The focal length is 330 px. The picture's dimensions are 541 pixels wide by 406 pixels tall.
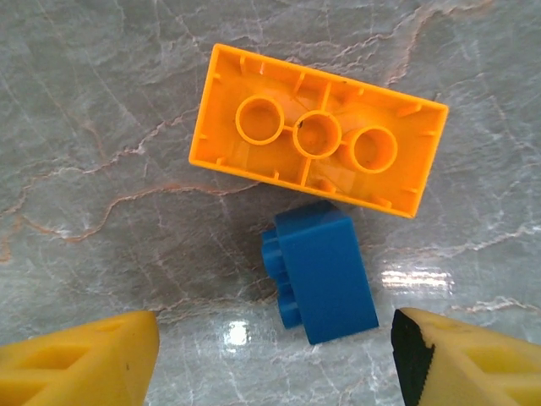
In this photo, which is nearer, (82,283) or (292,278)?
(292,278)

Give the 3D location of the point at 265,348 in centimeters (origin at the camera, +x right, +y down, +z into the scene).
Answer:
(0.0, 5.3, 12.1)

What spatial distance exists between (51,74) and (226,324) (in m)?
0.10

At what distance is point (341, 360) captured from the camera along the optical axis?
0.12 meters

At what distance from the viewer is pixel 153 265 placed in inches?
4.57

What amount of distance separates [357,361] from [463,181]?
0.246ft

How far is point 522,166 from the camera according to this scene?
113 millimetres

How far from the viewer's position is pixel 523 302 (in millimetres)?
120

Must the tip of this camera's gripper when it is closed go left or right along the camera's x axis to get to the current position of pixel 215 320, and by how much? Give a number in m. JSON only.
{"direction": "left", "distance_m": 0.020}

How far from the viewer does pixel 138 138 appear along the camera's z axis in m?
0.11

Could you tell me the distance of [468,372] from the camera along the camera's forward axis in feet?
0.19

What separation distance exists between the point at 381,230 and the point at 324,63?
0.06 metres

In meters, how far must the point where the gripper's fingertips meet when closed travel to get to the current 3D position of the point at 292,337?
0.03

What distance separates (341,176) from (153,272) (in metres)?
0.07

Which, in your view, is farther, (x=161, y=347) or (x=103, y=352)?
(x=161, y=347)

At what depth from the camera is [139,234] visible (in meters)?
0.12

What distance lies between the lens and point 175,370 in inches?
4.81

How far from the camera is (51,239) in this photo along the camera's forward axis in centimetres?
11.4

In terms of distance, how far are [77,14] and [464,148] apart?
13.3 cm

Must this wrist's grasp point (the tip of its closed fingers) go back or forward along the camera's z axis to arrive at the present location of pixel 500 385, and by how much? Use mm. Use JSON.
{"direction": "back", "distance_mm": 38}

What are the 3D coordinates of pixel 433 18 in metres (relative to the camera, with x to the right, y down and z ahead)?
(0.054, -0.060, 0.106)

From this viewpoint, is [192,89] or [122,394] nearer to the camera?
[122,394]

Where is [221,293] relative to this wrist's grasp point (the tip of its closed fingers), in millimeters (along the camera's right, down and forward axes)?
(-17, -3, 24)

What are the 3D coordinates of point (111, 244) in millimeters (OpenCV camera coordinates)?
(-54, 14, 115)

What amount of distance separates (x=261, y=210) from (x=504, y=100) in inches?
3.49
